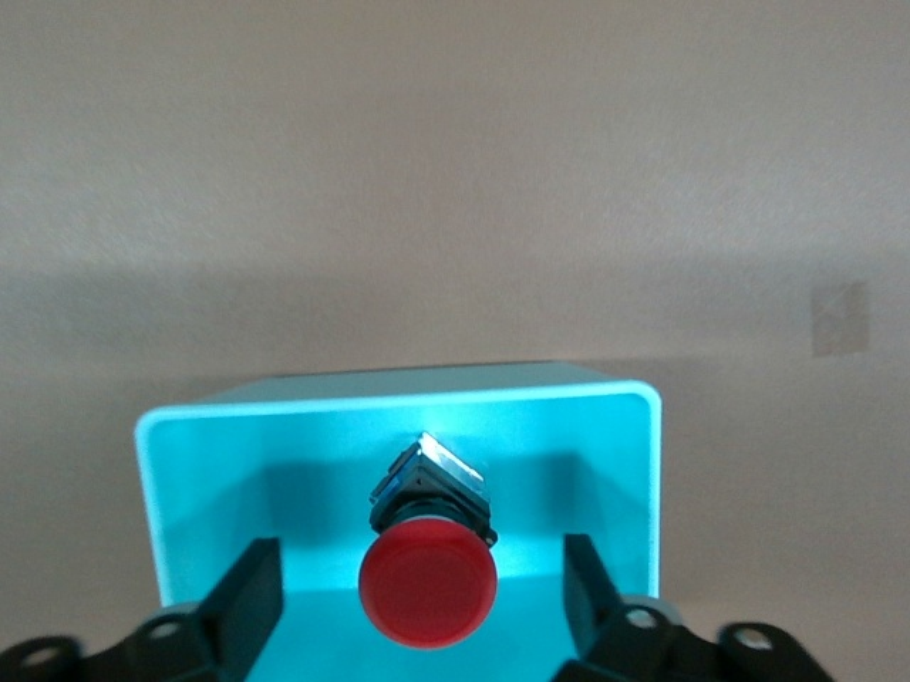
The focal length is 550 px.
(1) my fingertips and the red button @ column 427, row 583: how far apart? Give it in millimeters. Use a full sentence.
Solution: From the fingertips, the distance to the red button @ column 427, row 583 comes to 19 mm.
